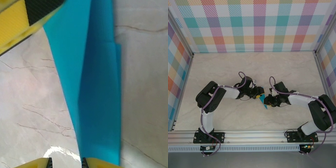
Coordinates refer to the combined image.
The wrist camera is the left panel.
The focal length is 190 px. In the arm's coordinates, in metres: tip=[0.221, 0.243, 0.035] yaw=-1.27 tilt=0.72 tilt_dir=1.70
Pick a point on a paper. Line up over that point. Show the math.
Paper: pixel (98, 109)
Where the gripper would land: (95, 144)
Error right in the picture ≈ 0.002 m
Error up in the picture ≈ 0.022 m
Picture right, in the arm's axes = (cos(yaw), sin(yaw)) = (cos(-1.27), sin(-1.27)) = (0.296, -0.955)
Picture up, in the arm's axes = (-sin(yaw), cos(yaw)) = (0.955, 0.296)
Move = error right × picture right + error up × picture up = 0.002 × (0.296, -0.955) + 0.022 × (0.955, 0.296) = (0.022, 0.005) m
Target = tip + move = (0.221, 0.243) + (0.022, 0.005) = (0.243, 0.248) m
Length of the move = √(0.022² + 0.005²) = 0.023 m
Lined up before the move (within 0.02 m)? 0.023 ≥ 0.02, so no
